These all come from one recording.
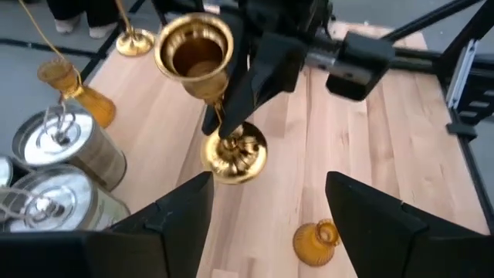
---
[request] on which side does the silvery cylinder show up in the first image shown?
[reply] left
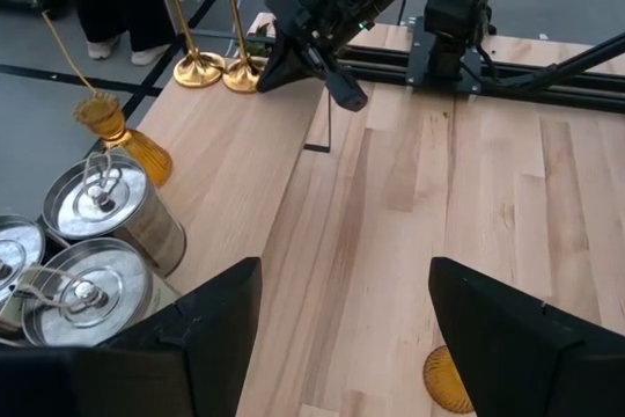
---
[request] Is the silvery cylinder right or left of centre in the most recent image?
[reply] left
